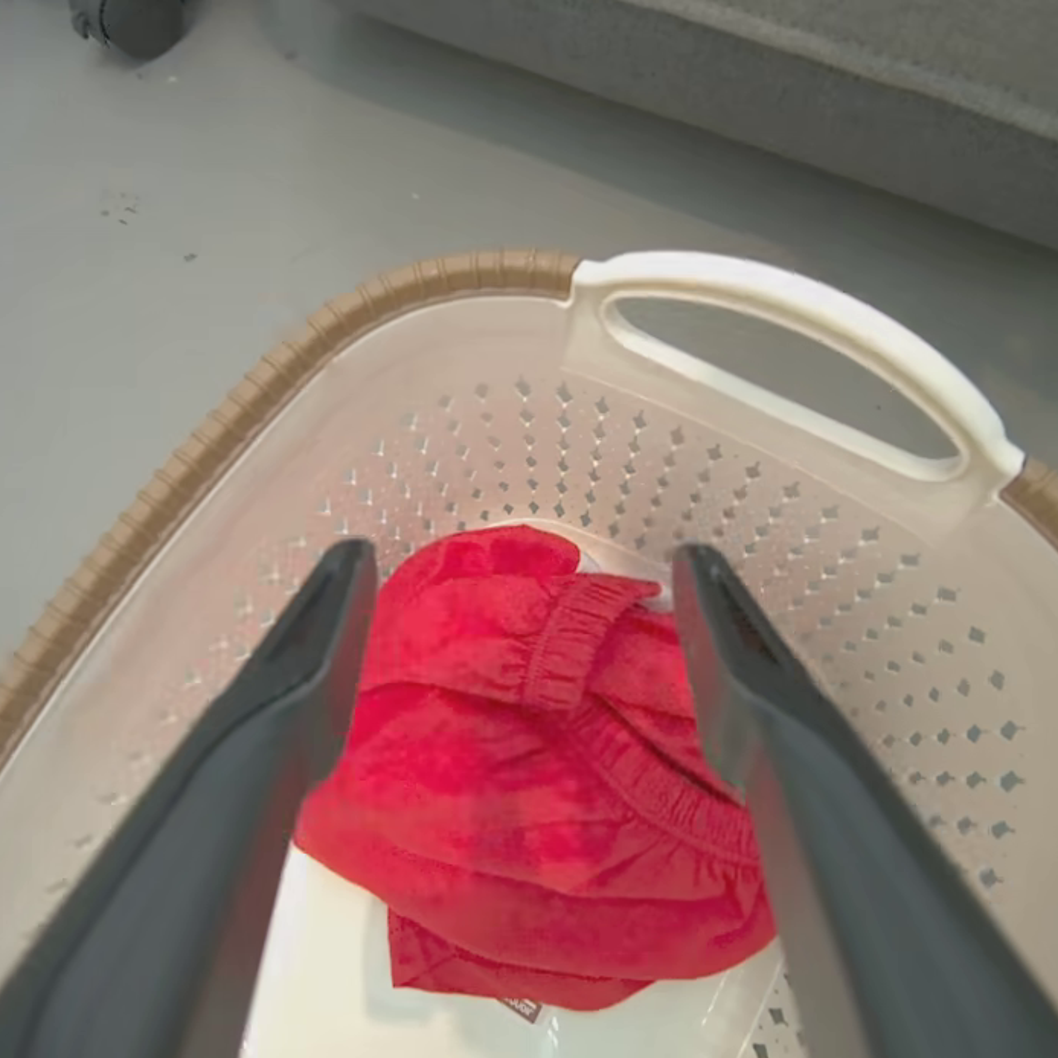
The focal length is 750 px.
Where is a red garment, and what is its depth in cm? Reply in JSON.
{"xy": [525, 810], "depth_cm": 23.0}
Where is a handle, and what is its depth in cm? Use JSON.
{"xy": [749, 287], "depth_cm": 16.2}
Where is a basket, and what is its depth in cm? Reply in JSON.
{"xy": [464, 406], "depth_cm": 22.5}
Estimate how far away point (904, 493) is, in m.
0.191
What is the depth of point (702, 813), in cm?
22.3
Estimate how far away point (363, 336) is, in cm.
19.2
